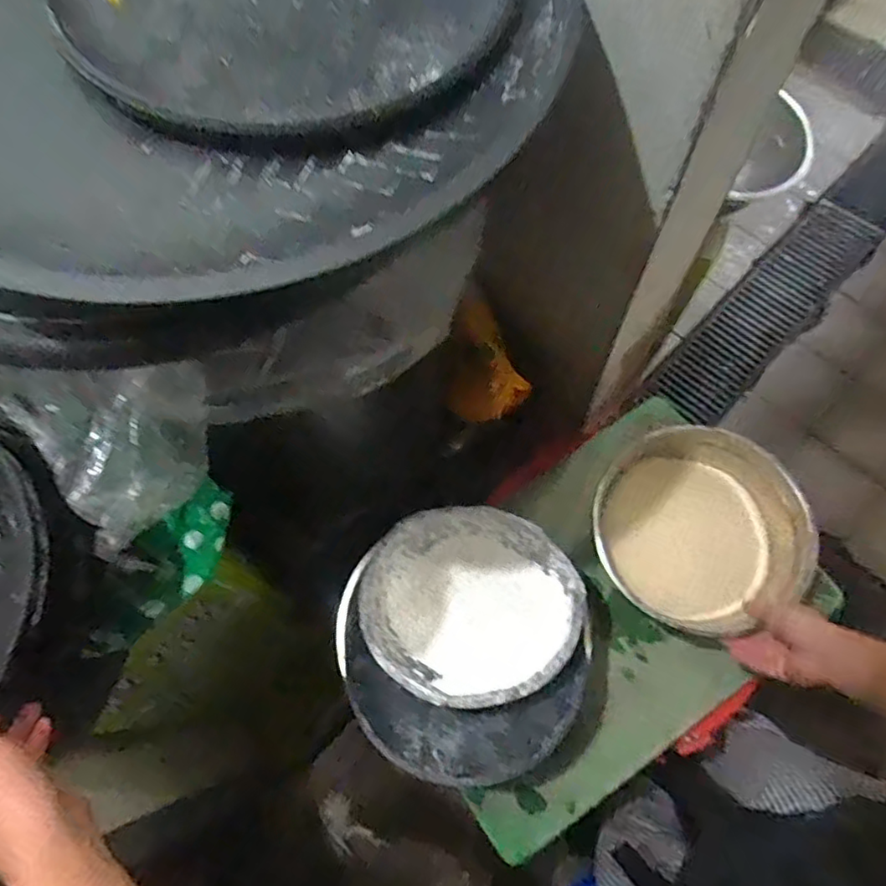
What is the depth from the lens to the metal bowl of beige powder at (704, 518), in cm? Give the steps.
Edge pixels: (593, 534), (819, 534)
Physical span parallel to the image plane ≈ 31.7 cm
Apparent span = 819 − 593 = 226 px
Focal length ≈ 600 px
Distance from the camera = focal length × physical span ÷ apparent span = 600 × 31.7 ÷ 226 = 84.2 cm
